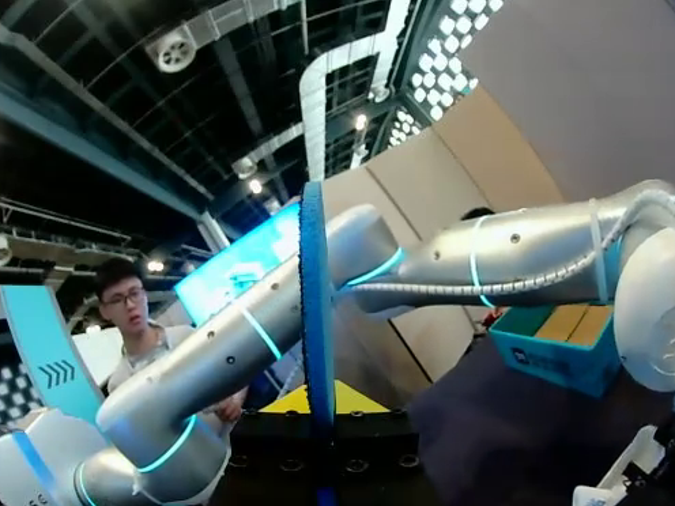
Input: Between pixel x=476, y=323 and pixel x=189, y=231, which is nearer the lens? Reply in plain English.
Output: Pixel x=476, y=323 sits closer.
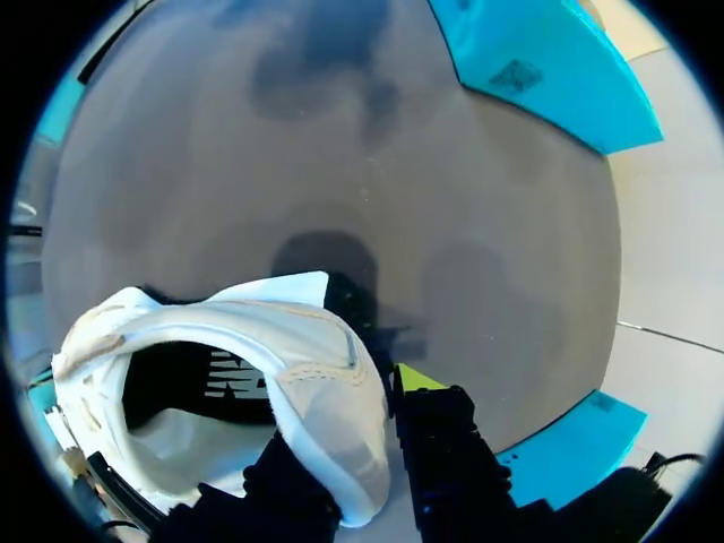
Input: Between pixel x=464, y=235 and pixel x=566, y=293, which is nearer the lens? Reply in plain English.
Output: Pixel x=464, y=235 sits closer.
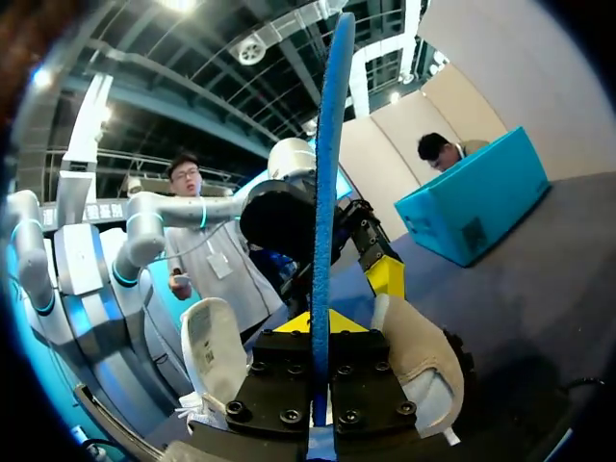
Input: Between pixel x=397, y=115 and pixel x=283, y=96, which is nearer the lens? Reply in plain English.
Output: Pixel x=397, y=115 sits closer.
